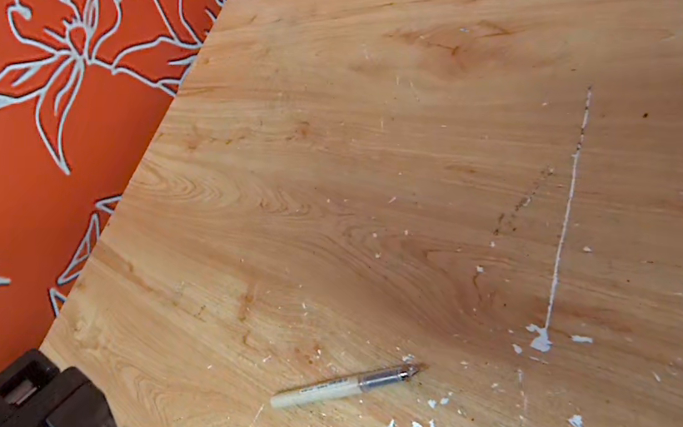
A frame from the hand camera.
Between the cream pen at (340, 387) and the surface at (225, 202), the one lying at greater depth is the surface at (225, 202).
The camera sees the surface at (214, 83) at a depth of 75 centimeters.
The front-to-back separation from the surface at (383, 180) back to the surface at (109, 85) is 24 centimeters.
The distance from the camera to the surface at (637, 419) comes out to 35 centimeters.
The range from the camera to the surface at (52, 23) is 68 centimeters.
